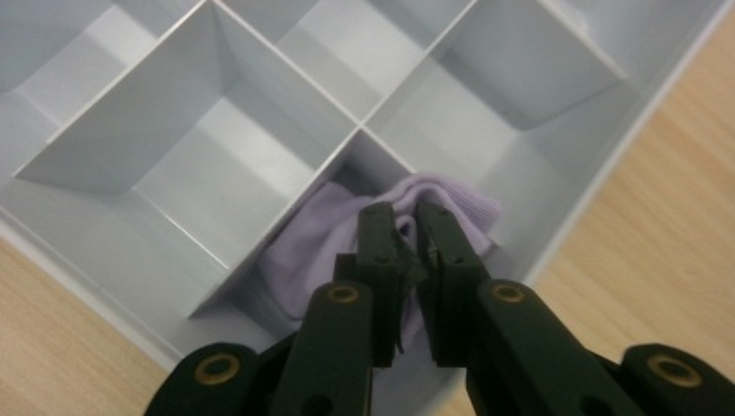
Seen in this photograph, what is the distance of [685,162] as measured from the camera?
0.669 ft

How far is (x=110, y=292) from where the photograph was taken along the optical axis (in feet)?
0.291

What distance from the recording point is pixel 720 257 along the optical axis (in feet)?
0.664

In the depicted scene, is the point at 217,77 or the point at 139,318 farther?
the point at 217,77

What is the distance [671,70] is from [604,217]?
0.098m

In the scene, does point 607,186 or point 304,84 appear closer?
point 304,84

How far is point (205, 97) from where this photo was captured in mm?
155

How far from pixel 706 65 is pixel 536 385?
10.11 inches

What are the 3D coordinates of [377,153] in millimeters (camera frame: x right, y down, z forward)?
(4, -18, 120)

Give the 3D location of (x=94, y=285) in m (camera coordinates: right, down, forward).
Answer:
(-0.063, 0.018, 0.086)

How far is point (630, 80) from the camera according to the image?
13.3 cm

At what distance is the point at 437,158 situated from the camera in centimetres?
18.0

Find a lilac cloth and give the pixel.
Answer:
(302,255)

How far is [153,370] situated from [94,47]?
0.459 feet

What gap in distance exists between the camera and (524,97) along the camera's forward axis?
0.176 m

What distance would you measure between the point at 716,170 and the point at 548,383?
0.236 meters

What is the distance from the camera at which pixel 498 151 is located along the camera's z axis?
0.605 feet

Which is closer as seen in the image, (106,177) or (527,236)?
(527,236)
